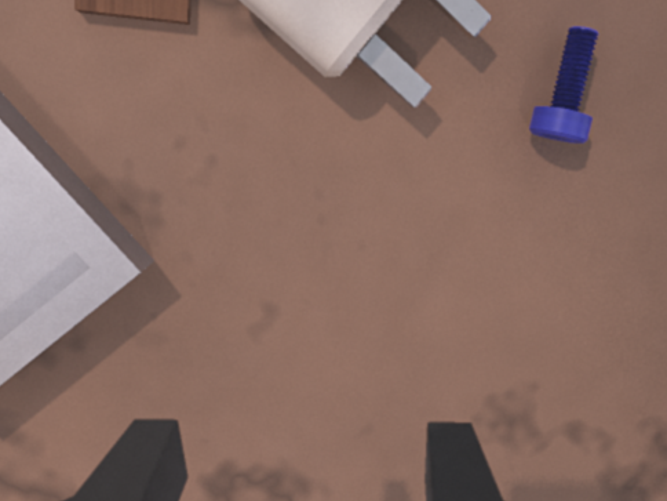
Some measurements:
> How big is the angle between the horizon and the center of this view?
roughly 81°
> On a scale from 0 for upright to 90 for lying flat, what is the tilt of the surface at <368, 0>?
roughly 90°
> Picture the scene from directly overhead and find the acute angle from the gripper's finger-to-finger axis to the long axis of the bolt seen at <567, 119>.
roughly 78°
